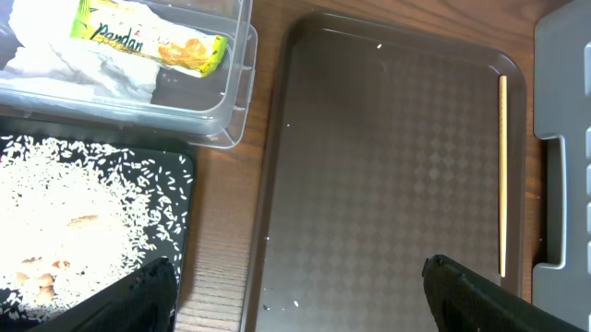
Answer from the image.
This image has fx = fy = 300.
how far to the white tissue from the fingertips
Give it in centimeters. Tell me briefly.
Around 29.8 cm, I'd say.
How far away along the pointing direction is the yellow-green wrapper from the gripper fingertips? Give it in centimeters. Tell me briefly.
Approx. 24.7 cm.
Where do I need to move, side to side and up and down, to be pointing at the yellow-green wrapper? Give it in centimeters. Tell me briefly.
17.4 cm left and 7.0 cm up, roughly.
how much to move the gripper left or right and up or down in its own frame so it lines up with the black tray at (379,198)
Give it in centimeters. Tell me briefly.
You'd move 9.0 cm right and 10.5 cm down.
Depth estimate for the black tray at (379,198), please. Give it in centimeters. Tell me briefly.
The black tray at (379,198) sits about 33.0 cm away.
